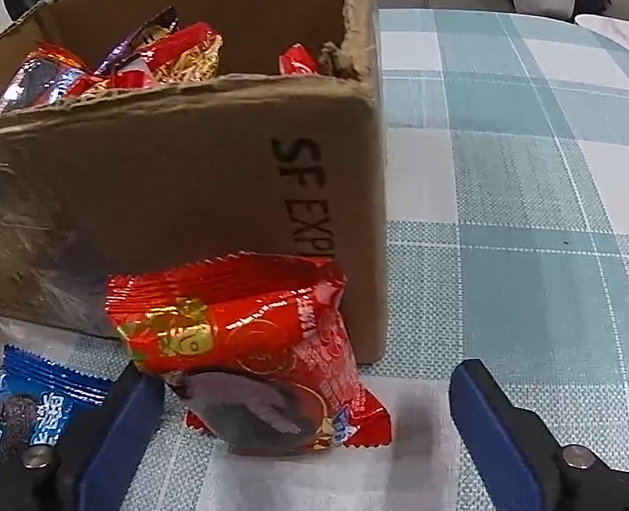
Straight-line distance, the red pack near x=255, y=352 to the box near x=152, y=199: 4.3 centimetres.
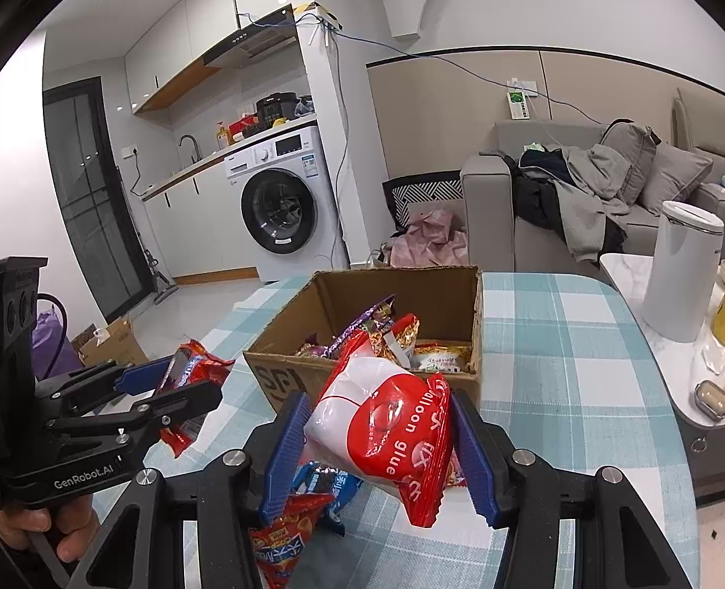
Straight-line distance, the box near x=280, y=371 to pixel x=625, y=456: 33.8 centimetres.
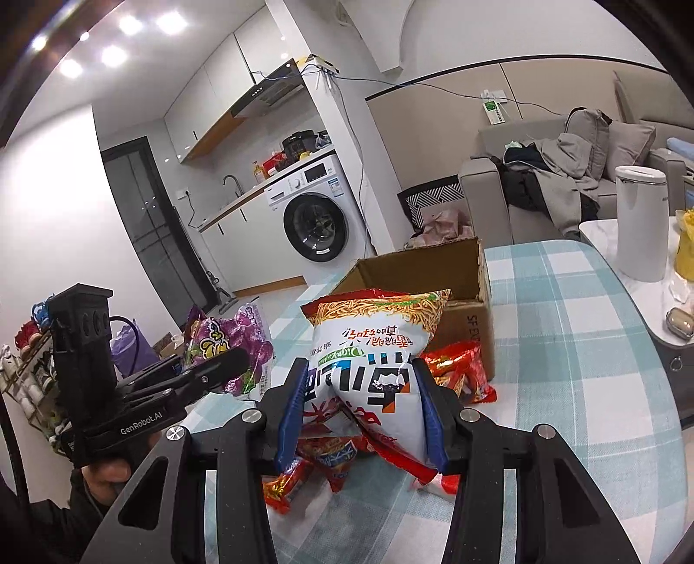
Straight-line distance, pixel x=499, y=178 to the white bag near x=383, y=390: 131.5 centimetres.
